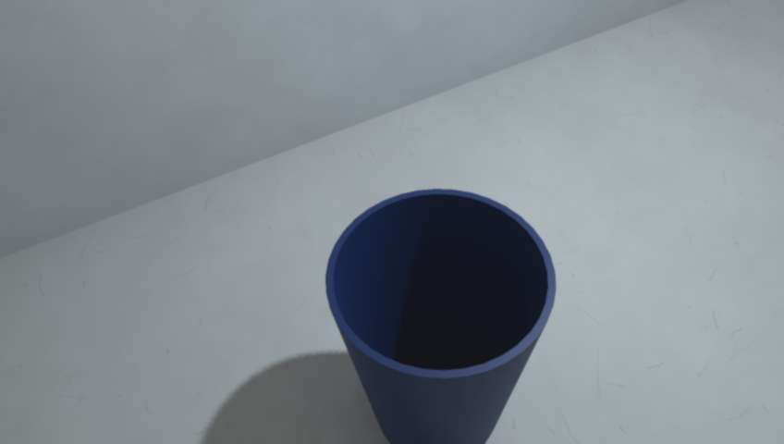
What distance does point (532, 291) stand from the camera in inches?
11.49

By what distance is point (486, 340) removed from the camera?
349 millimetres

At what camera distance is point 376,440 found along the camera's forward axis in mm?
351

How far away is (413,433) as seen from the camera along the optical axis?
0.307 meters

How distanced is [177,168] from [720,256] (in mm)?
332

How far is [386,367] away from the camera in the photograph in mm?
251

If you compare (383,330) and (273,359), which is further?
(273,359)

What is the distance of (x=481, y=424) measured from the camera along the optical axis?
0.997ft

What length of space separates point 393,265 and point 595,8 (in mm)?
312

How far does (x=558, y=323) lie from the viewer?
0.390 m

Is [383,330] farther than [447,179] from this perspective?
No

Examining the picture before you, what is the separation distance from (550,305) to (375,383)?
7.3 cm

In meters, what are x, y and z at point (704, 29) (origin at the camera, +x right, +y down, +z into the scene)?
(0.241, -0.149, 0.551)

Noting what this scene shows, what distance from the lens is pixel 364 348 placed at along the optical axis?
0.836 ft

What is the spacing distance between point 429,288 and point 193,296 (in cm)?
14.9

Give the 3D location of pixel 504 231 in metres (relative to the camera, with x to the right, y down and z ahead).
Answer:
(0.047, 0.004, 0.299)

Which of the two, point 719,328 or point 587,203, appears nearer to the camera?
point 719,328
